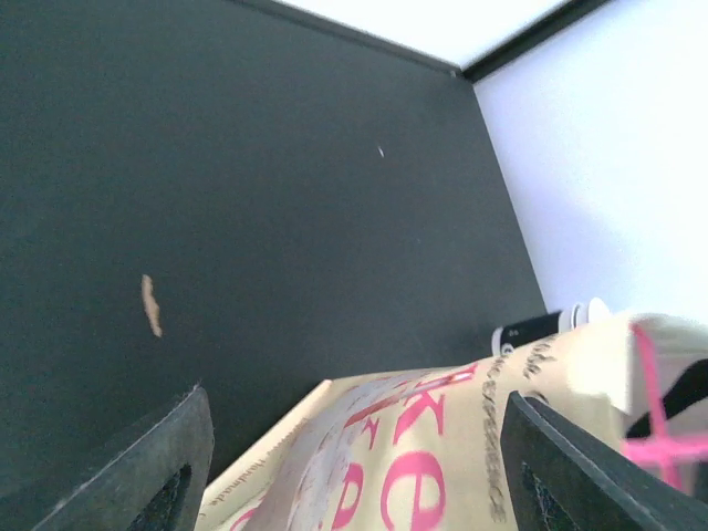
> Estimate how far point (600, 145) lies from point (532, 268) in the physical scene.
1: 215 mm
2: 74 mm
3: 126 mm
1
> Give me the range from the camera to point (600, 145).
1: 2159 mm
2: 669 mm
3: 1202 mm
2
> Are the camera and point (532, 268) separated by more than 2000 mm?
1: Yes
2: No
2
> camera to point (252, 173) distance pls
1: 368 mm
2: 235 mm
1
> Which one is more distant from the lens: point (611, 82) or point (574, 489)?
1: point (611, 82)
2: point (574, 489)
1
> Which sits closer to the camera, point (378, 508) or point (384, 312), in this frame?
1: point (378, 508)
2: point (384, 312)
1
